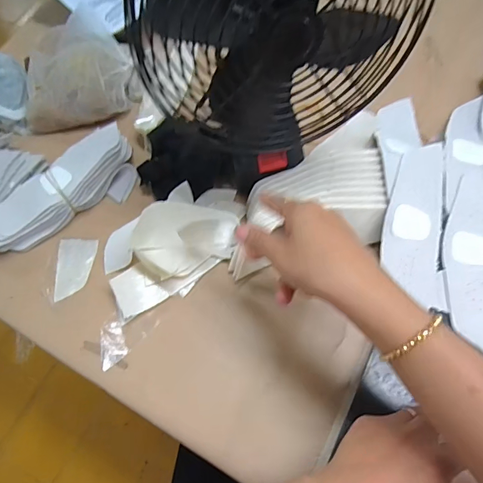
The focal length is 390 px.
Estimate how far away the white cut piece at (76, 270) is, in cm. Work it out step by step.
Edges: (70, 238), (64, 299)
True span ≈ 7.1 cm
Span in pixels = sqrt((70 - 64)^2 + (299 - 238)^2) = 61 px
Distance from the camera = focal length * true span / span in pixels = 390 * 7.1 / 61 = 45.4 cm
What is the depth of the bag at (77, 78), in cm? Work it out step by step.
Edges: (82, 8), (82, 126)
True span ≈ 15.2 cm
Span in pixels = 126 - 8 = 118 px
Distance from the camera = focal length * true span / span in pixels = 390 * 15.2 / 118 = 50.2 cm
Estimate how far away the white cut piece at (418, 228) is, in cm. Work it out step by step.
Edges: (423, 146), (428, 309)
True span ≈ 16.6 cm
Span in pixels = sqrt((428 - 423)^2 + (309 - 146)^2) = 163 px
Distance from the camera = focal length * true span / span in pixels = 390 * 16.6 / 163 = 39.7 cm
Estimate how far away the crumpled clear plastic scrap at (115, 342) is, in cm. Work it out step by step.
Edges: (118, 313), (103, 371)
True span ≈ 6.3 cm
Span in pixels = sqrt((118 - 103)^2 + (371 - 313)^2) = 60 px
Distance from the camera = focal length * true span / span in pixels = 390 * 6.3 / 60 = 41.0 cm
